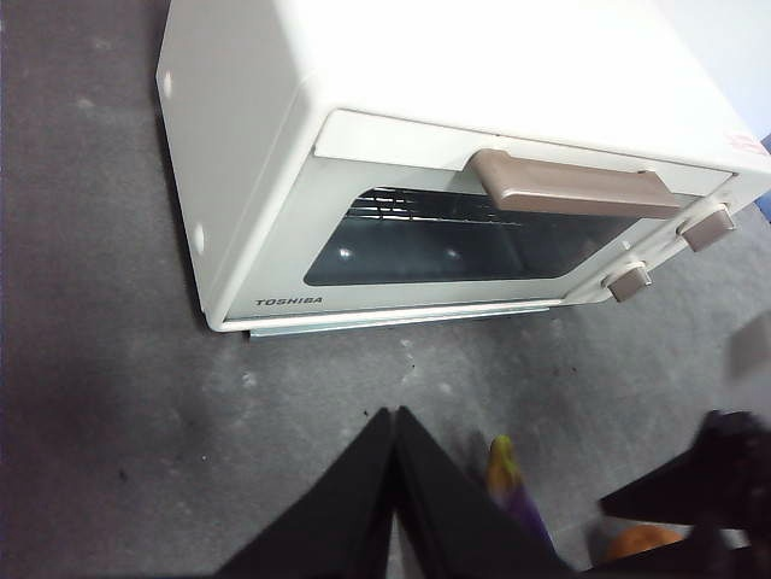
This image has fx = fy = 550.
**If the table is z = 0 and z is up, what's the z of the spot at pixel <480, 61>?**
21.0 centimetres

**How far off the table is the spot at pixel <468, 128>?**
20.3 centimetres

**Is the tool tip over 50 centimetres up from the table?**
nope

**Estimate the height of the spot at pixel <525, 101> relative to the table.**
21.0 centimetres

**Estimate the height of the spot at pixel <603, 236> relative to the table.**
11.6 centimetres

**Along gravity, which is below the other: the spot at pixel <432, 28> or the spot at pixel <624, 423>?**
the spot at pixel <624, 423>

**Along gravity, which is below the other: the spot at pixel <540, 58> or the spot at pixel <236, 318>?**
the spot at pixel <236, 318>

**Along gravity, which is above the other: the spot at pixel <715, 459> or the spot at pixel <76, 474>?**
the spot at pixel <715, 459>

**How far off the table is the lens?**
31.4 centimetres

